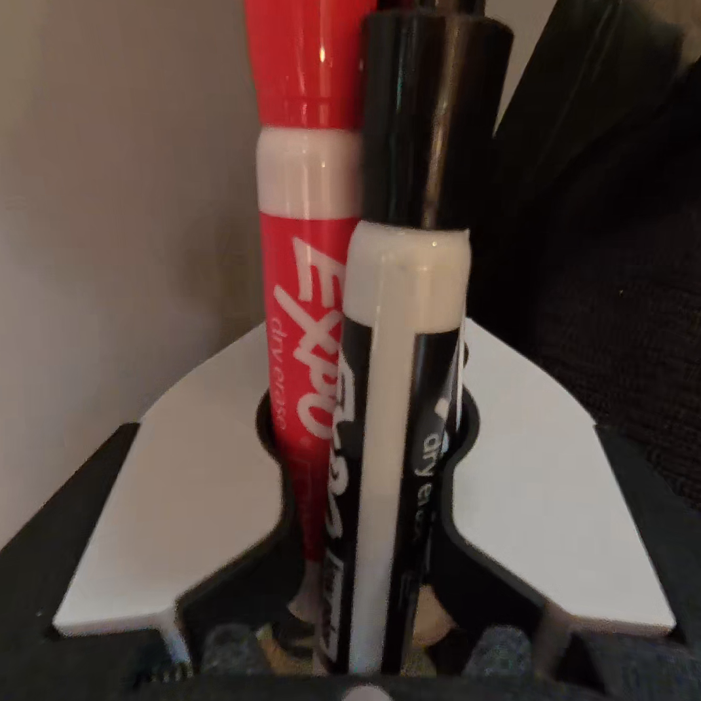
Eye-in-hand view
Question: Between pixel (619,352) and the black marker at (428,153), how far is it (inches)? Return JSON.
Answer: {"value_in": 6.9}

Question: Work out how far the red marker at (308,72) is from the camera's viewpoint. I need it in inches. Return JSON.
Answer: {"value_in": 2.7}

Question: Which is nearer to the camera, would you say: pixel (619,352) or the black marker at (428,153)? Return JSON.
Answer: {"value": "black marker at (428,153)"}

Question: what depth is pixel (637,330) at
I need it in inches. Return JSON.
Answer: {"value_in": 8.0}

Question: Tell me the depth offset from pixel (431,346) to pixel (152,367). I need it in inches. Return JSON.
Answer: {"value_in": 2.6}

Question: Depth reading at pixel (48,391) (inches)? Return JSON.
Answer: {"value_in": 5.0}

